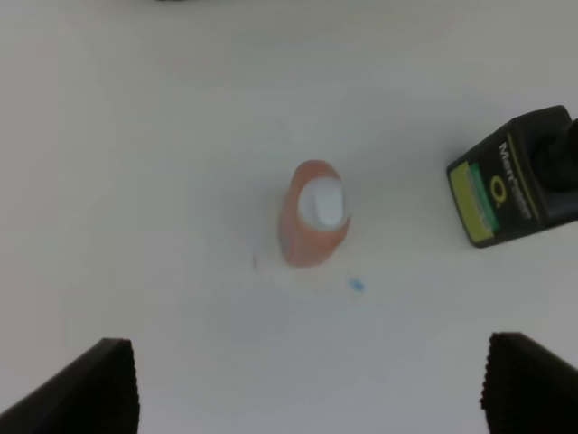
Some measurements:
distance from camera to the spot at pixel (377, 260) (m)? 0.390 meters
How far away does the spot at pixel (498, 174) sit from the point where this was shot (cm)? 32.8 centimeters
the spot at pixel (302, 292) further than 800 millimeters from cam No
